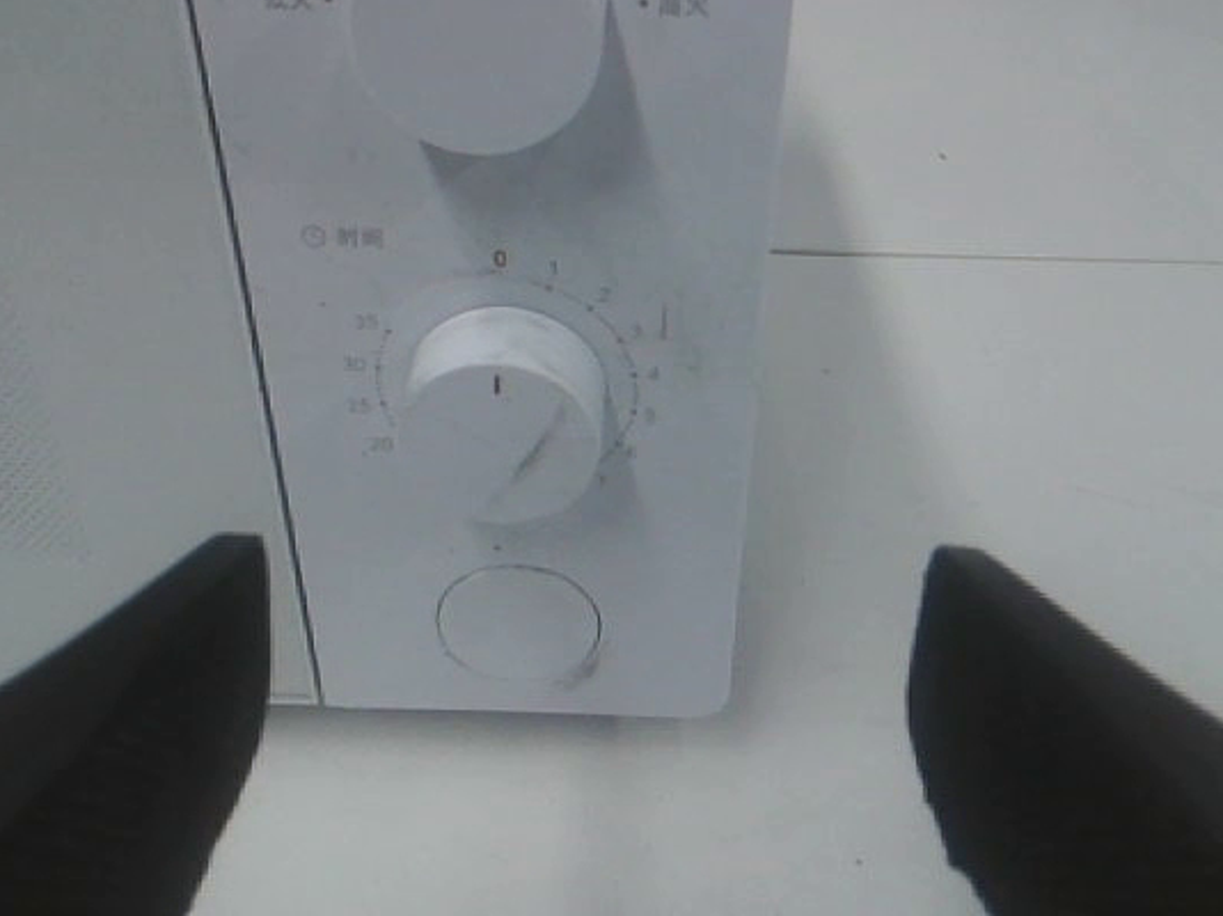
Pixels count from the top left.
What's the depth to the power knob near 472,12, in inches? Approximately 6 in.
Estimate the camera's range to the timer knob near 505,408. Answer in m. Roughly 0.20 m.
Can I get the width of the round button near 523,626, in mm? Maybe 35 mm.
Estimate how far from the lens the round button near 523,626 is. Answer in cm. I'd say 25 cm.
